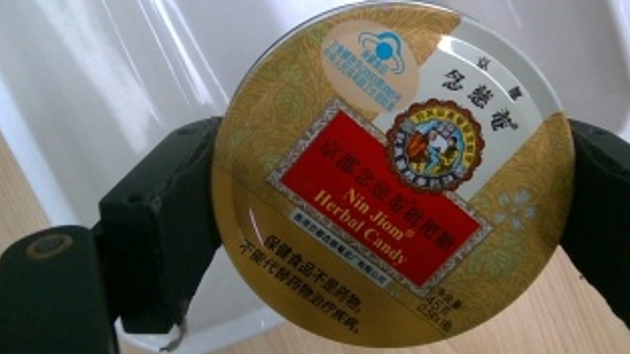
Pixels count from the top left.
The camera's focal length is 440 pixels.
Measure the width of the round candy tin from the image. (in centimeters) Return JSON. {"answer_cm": 6.6}
